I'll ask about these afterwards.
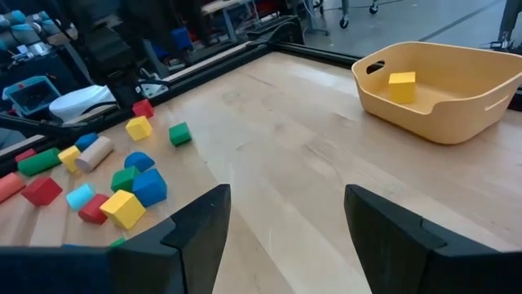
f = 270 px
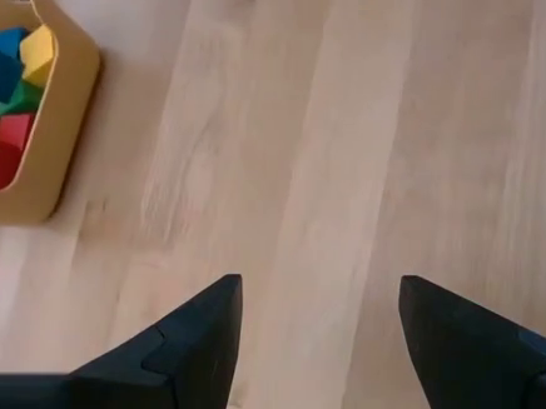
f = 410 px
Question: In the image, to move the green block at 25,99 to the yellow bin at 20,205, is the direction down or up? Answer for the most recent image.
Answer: down

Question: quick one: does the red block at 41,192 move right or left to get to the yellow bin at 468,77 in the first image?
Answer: right

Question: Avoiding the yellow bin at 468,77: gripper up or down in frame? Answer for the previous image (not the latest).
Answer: down

